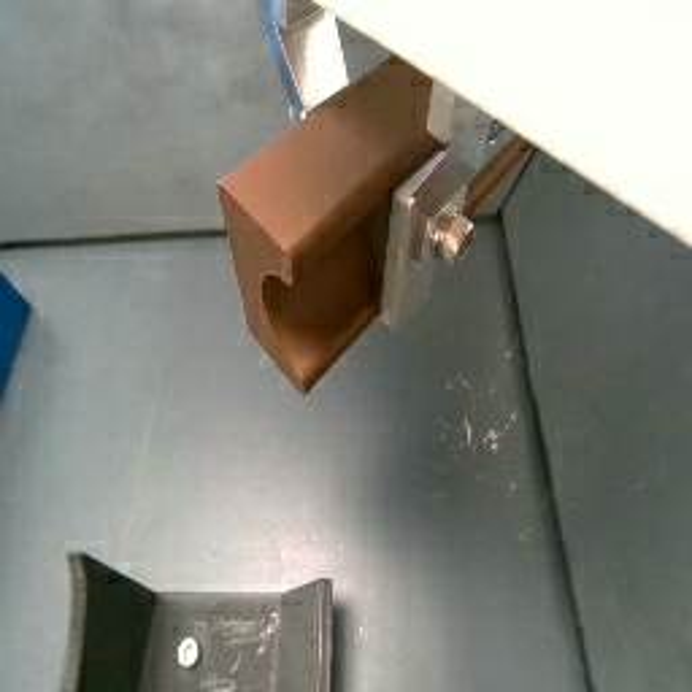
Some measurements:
The spot at column 55, row 596 is at a depth of 24.1 cm.
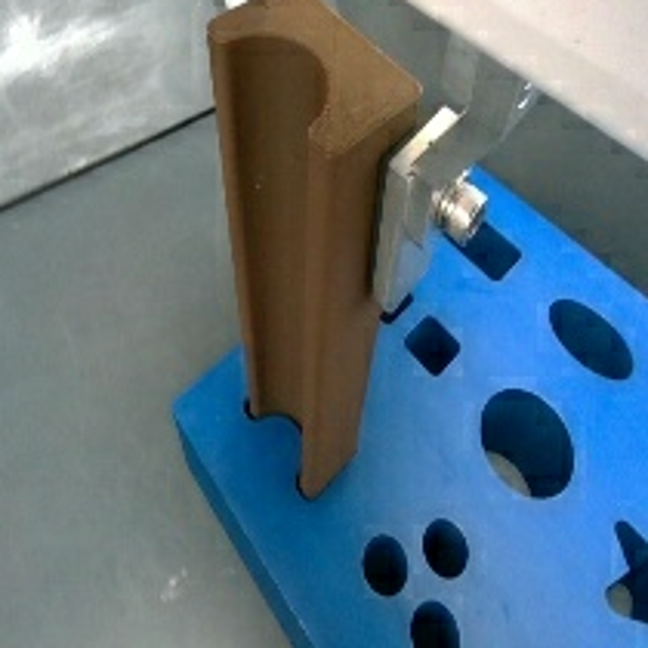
The spot at column 337, row 189 is at a depth of 10.5 cm.
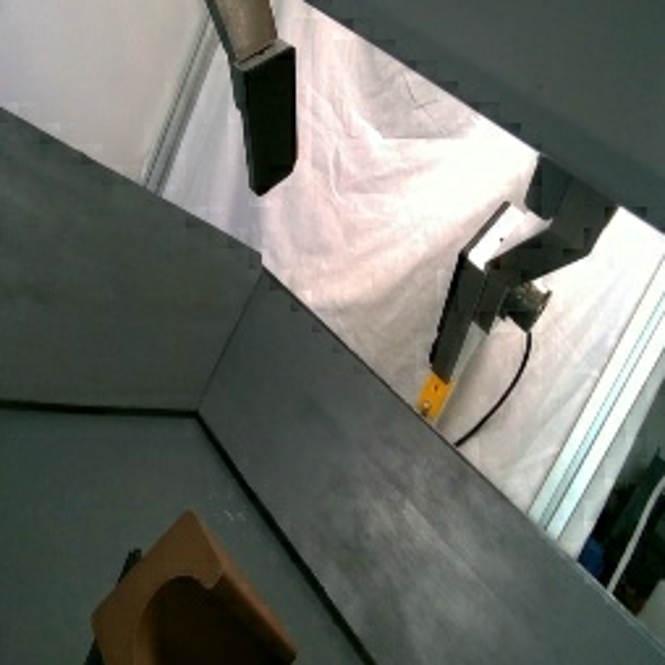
The spot at column 69, row 289 is at a depth of 40.0 cm.
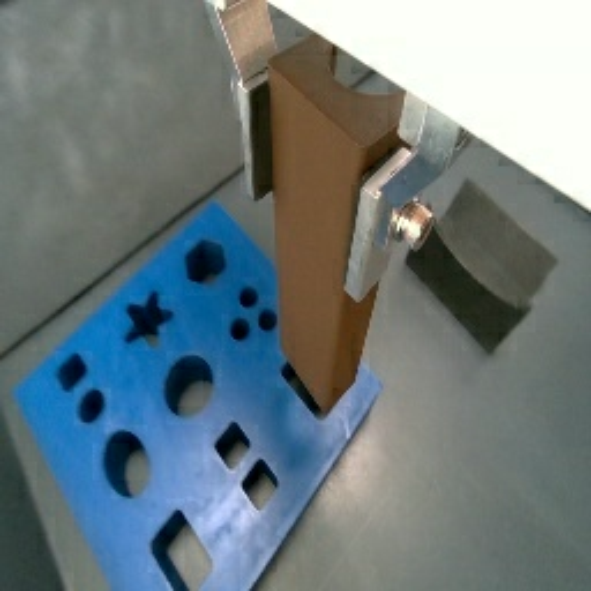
The spot at column 377, row 199 is at a depth of 10.6 cm.
